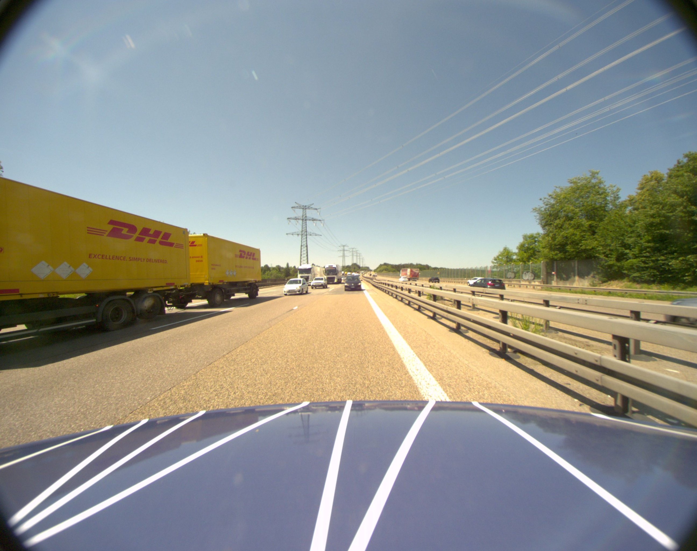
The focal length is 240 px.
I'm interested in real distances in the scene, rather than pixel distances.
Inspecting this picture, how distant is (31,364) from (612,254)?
41.3m

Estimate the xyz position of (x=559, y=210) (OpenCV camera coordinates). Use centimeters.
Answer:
(2645, -849, 3088)

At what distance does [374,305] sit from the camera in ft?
43.7

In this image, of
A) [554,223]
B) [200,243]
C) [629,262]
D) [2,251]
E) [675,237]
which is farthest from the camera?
[554,223]

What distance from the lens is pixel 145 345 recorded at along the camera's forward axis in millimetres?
6390

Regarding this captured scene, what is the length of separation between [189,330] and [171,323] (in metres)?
2.22

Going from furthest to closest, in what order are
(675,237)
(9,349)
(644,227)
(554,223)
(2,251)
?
(554,223) → (644,227) → (675,237) → (9,349) → (2,251)

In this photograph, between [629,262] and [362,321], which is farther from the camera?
[629,262]

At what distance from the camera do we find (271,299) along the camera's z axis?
61.2 ft

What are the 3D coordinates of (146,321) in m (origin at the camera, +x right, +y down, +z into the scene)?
(-7.67, 1.64, 9.24)

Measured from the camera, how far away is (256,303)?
1609 centimetres

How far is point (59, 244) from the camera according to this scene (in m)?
6.43

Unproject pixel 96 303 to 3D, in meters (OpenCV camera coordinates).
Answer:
(-7.87, 0.80, 7.60)

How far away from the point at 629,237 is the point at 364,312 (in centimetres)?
3196

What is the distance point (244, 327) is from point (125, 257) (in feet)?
15.1

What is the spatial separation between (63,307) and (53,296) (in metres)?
1.30

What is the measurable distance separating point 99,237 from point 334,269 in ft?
133

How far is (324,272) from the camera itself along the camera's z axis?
57708 mm

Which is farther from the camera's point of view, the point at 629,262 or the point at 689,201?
the point at 629,262

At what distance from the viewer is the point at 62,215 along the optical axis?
6527 millimetres

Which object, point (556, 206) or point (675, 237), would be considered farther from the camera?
point (556, 206)

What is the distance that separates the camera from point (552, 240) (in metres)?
31.3

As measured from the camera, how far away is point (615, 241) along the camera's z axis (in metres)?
25.4
